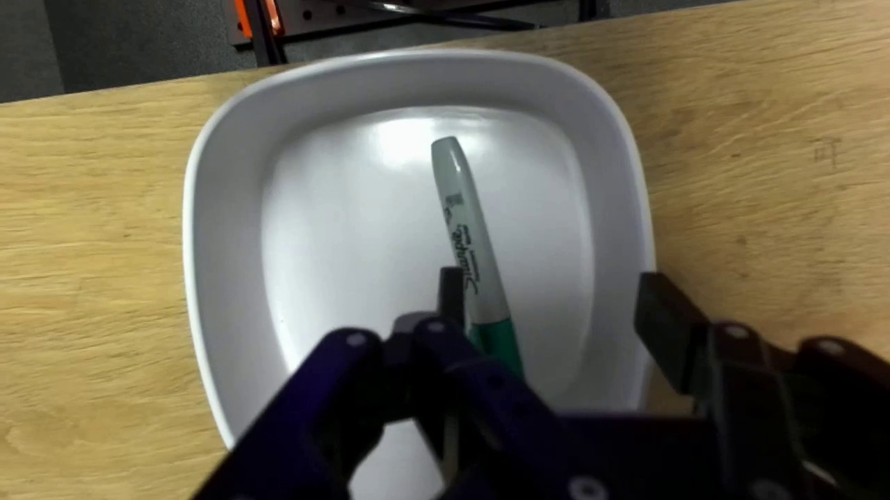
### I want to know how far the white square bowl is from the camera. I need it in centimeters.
25.8

